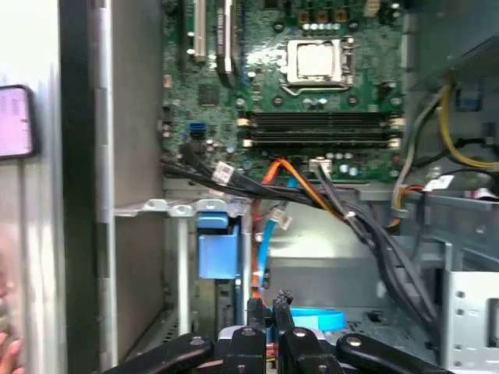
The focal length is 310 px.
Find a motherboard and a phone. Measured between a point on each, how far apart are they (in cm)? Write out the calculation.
Motherboard: at (270, 79), depth ≈ 31.7 cm
Phone: at (18, 140), depth ≈ 34.0 cm
Difference in the image plane ≈ 28.6 cm
Depth difference = 34.0 - 31.7 = 2.3 cm
Straight-line distance = √(difference in the image plane² + depth difference²) = √(28.6² + 2.3²) = 28.7 cm
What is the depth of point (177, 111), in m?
0.323
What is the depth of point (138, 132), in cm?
26.4
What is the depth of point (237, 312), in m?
0.195
